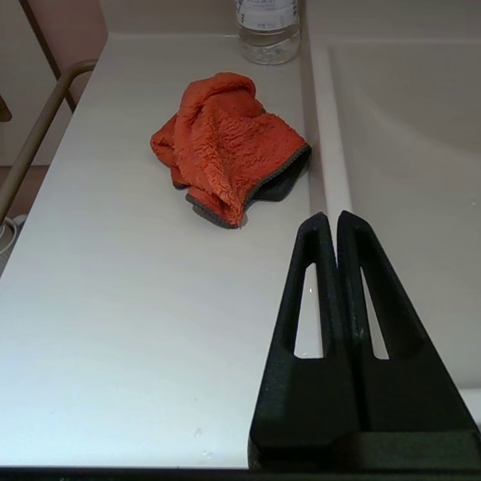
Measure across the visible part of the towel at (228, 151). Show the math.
Actual size ≈ 10.2 cm
Edge pixels: (181, 98), (272, 201)
Apparent size = √((272 − 181)² + (201 − 98)²) = 137 px
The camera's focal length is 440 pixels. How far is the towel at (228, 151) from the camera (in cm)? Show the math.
Distance from the camera = focal length × actual size / apparent size = 440 × 10.2 / 137 = 32.8 cm
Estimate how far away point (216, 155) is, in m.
0.304
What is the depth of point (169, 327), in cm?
28.1
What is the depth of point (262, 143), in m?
0.336
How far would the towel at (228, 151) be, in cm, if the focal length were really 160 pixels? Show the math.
Distance from the camera = focal length × actual size / apparent size = 160 × 10.2 / 137 = 11.9 cm
